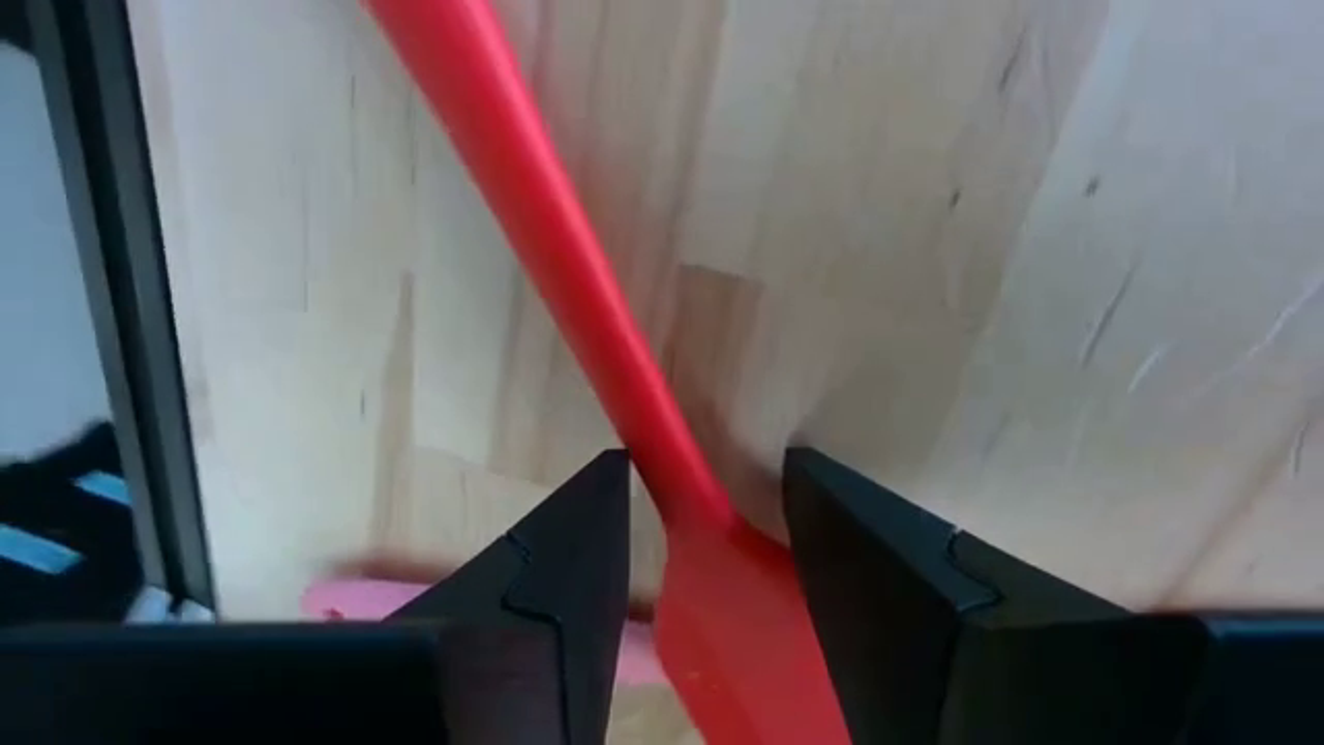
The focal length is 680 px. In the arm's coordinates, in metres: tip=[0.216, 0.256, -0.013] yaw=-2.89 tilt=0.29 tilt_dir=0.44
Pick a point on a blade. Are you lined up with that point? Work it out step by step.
Blade: pixel (700, 508)
Where the gripper would land: (723, 483)
Error right in the picture ≈ -0.001 m
Error up in the picture ≈ 0.002 m
Picture right, in the arm's axes = (cos(yaw), sin(yaw)) = (cos(-2.89), sin(-2.89)) = (-0.969, -0.249)
Picture up, in the arm's axes = (-sin(yaw), cos(yaw)) = (0.249, -0.969)
Move = error right × picture right + error up × picture up = -0.001 × (-0.969, -0.249) + 0.002 × (0.249, -0.969) = (0.001, -0.002) m
Target = tip + move = (0.216, 0.256) + (0.001, -0.002) = (0.217, 0.254) m
Distance to move = √(0.001² + (-0.002)²) = 0.002 m
Lined up (within 0.02 m)? 0.002 < 0.02, so yes
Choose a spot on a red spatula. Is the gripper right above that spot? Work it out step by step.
Red spatula: pixel (559, 247)
Where the gripper would land: (723, 483)
Error right in the picture ≈ -0.021 m
Error up in the picture ≈ 0.040 m
Picture right, in the arm's axes = (cos(yaw), sin(yaw)) = (cos(-2.89), sin(-2.89)) = (-0.969, -0.249)
Picture up, in the arm's axes = (-sin(yaw), cos(yaw)) = (0.249, -0.969)
Move = error right × picture right + error up × picture up = -0.021 × (-0.969, -0.249) + 0.040 × (0.249, -0.969) = (0.030, -0.034) m
Target = tip + move = (0.216, 0.256) + (0.030, -0.034) = (0.246, 0.222) m
Distance to move = √(0.030² + (-0.034)²) = 0.045 m
Lined up (within 0.02 m)? 0.045 ≥ 0.02, so no
